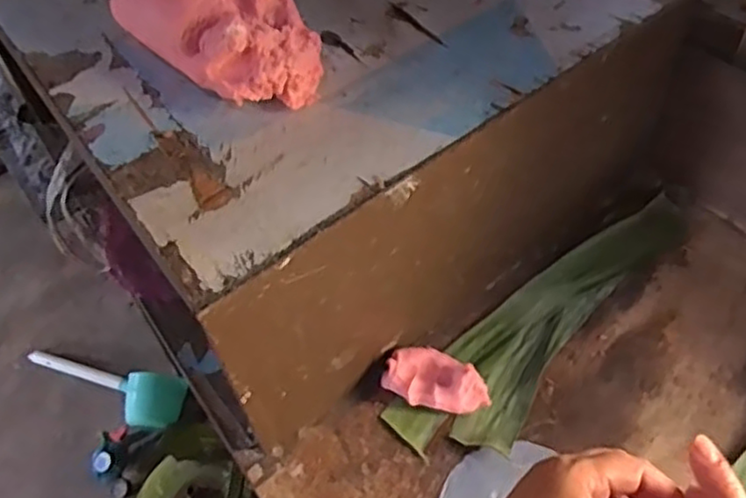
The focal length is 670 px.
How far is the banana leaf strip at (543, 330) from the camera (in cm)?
66.5
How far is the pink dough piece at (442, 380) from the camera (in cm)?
60.7
